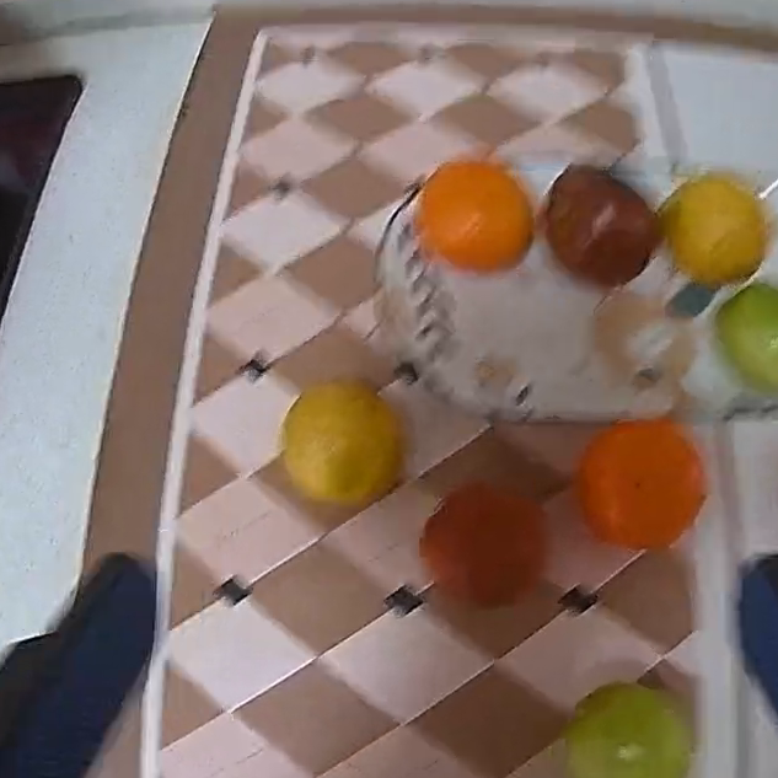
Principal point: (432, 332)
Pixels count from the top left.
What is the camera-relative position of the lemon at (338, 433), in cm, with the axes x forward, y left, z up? (32.8, 4.6, -3.9)
